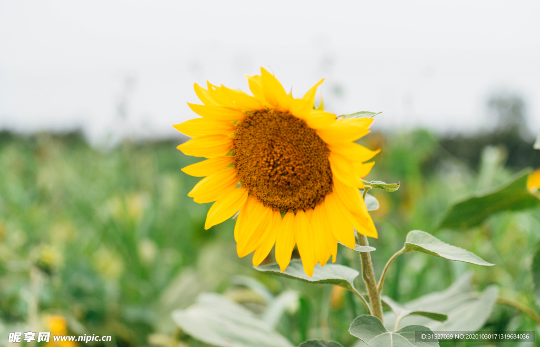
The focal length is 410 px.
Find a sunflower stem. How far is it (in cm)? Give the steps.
Position in the image: (369, 278)
Opposite edges: (364, 190), (382, 321)
Size in pixels = sqrt((382 - 364)^2 + (321 - 190)^2) = 132 px
Real size: about 10.1 cm
Distance from the camera = focal length * real size / size in pixels = 410 * 10.1 / 132 = 31.4 cm
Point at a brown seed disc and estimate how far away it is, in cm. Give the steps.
Position in the image: (282, 160)
Opposite edges: (244, 119), (319, 202)
Size in pixels = sqrt((319 - 244)^2 + (202 - 119)^2) = 112 px
Real size: about 8.8 cm
Distance from the camera = focal length * real size / size in pixels = 410 * 8.8 / 112 = 32.2 cm
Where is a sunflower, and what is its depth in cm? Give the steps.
Position in the image: (279, 171)
Opposite edges: (195, 90), (354, 240)
Size in pixels = sqrt((354 - 195)^2 + (240 - 90)^2) = 219 px
Real size: about 17.0 cm
Distance from the camera = focal length * real size / size in pixels = 410 * 17.0 / 219 = 31.8 cm
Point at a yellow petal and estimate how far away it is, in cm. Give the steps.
Position in the image: (305, 241)
Opposite edges: (299, 210), (311, 276)
Size in pixels = sqrt((311 - 299)^2 + (276 - 210)^2) = 67 px
Real size: about 5.2 cm
Distance from the camera = focal length * real size / size in pixels = 410 * 5.2 / 67 = 31.8 cm
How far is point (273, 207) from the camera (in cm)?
33.8
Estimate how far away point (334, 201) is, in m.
0.315
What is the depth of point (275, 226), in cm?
33.9
